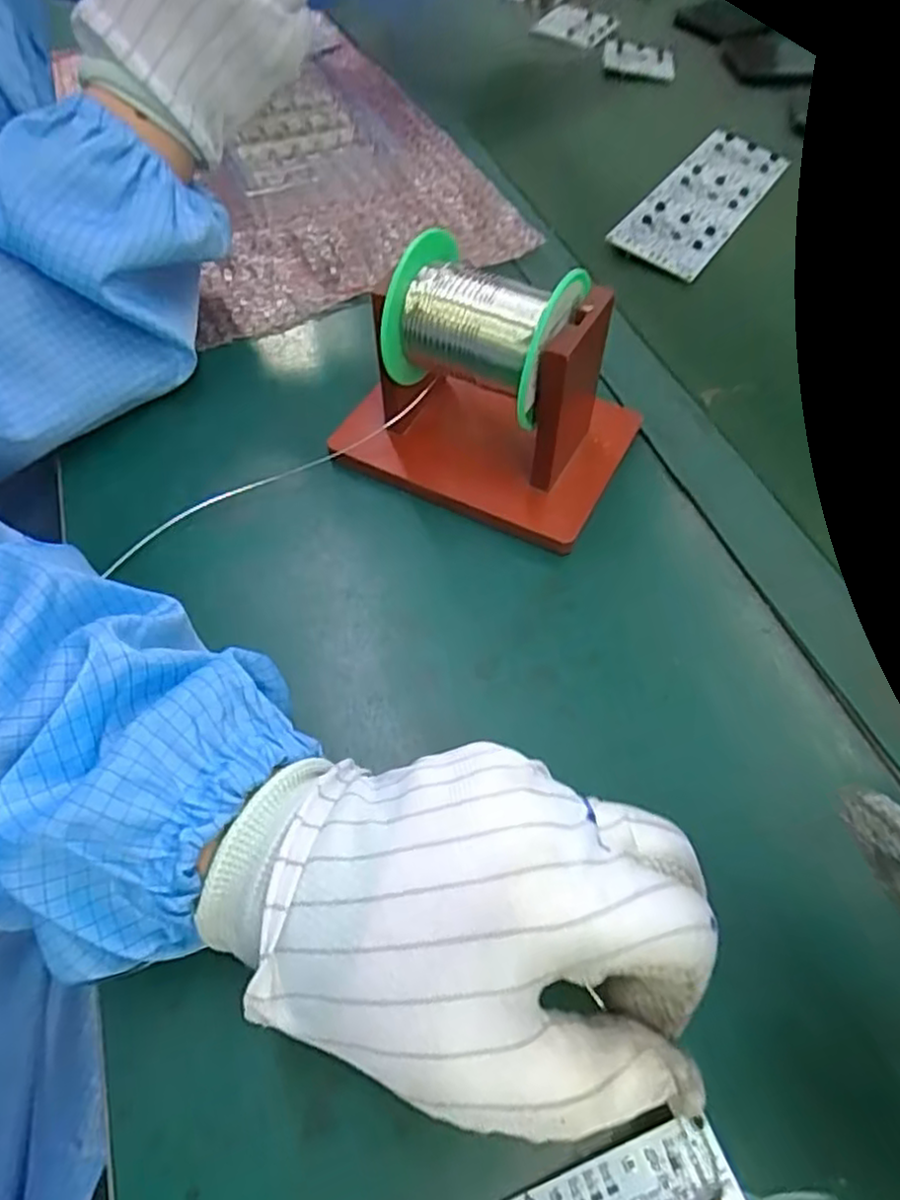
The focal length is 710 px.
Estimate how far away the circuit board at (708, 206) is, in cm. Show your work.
Opposite edges: (748, 141), (646, 264)
Actual size ≈ 12.0 cm
Size in the image = √((748 - 646)² + (264 - 141)²) = 160 px
Depth = focal length × actual size / size in the image = 710 × 12.0 / 160 = 53.2 cm
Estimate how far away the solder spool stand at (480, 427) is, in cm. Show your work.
Opposite edges: (380, 368), (618, 468)
Actual size ≈ 12.6 cm
Size in the image = √((618 - 380)² + (468 - 368)²) = 258 px
Depth = focal length × actual size / size in the image = 710 × 12.6 / 258 = 34.7 cm
